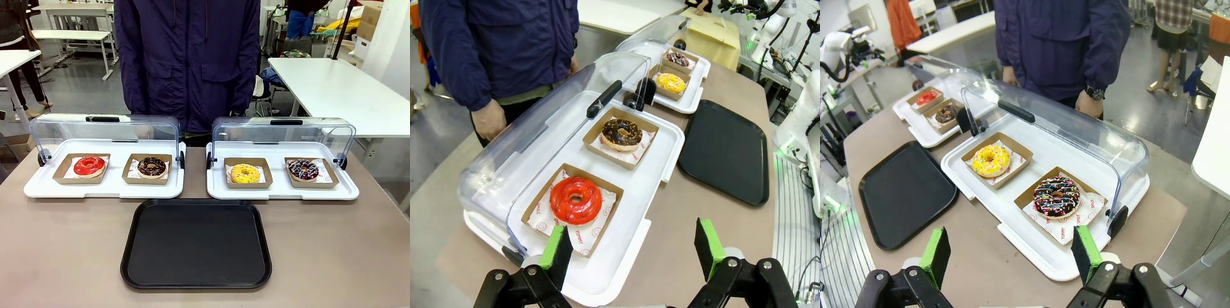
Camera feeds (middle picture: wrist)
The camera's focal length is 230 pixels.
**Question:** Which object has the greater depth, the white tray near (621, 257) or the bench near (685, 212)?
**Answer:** bench

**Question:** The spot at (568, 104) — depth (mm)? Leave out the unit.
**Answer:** 576

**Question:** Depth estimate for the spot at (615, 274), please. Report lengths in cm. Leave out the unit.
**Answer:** 33

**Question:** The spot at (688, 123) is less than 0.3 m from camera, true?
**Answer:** no

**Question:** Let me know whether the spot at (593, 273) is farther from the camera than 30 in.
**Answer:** no

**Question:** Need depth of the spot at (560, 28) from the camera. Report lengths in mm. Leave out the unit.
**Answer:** 555

